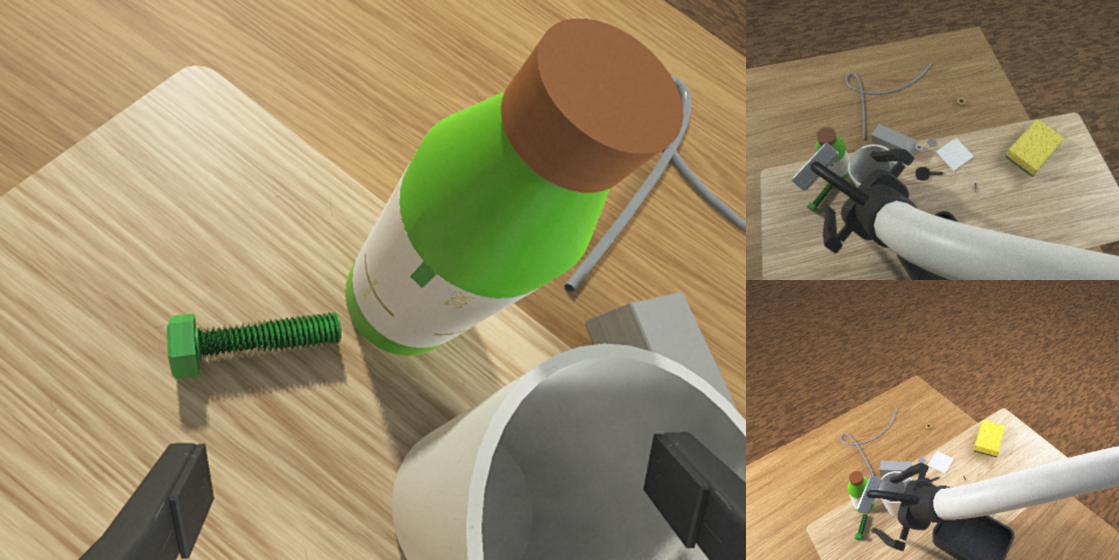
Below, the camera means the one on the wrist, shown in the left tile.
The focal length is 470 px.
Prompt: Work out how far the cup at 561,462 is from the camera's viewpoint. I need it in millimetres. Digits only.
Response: 159

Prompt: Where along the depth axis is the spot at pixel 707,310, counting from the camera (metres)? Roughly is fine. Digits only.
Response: 0.23

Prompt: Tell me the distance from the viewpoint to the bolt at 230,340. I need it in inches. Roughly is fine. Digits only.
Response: 6

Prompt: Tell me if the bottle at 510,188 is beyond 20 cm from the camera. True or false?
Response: False.

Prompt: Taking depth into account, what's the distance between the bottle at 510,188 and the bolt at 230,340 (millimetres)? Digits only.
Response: 106

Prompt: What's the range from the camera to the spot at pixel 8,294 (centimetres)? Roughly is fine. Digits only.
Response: 16

